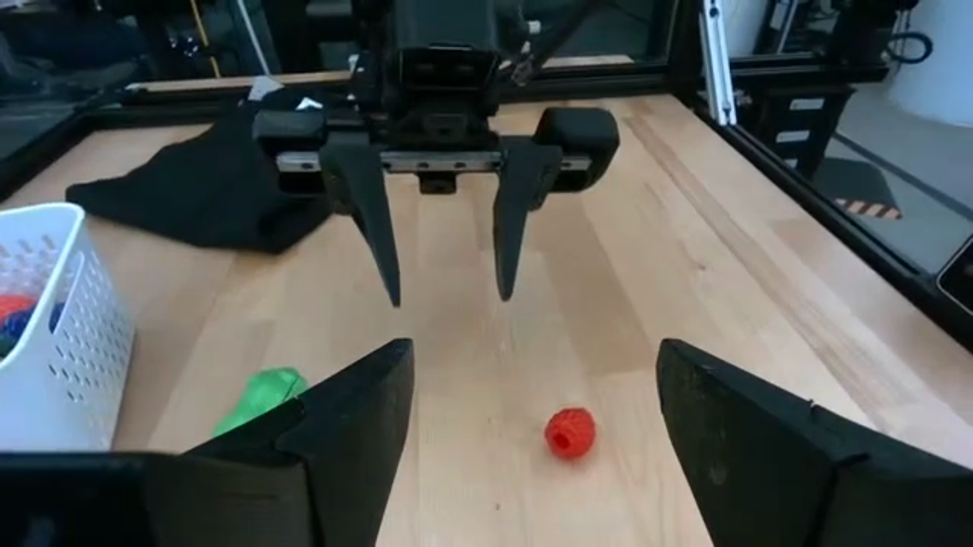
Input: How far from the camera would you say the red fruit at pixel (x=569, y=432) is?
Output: 23.4 cm
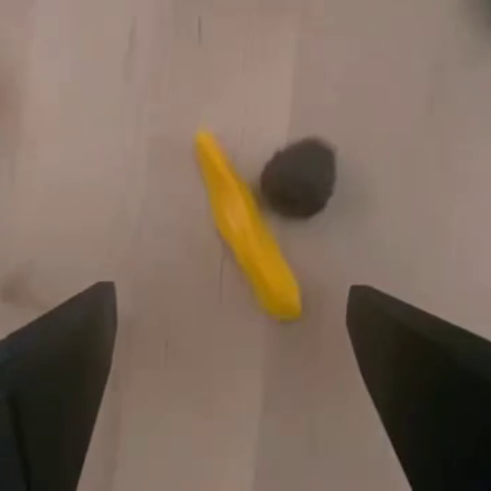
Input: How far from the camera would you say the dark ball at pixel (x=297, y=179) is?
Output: 13.6 cm
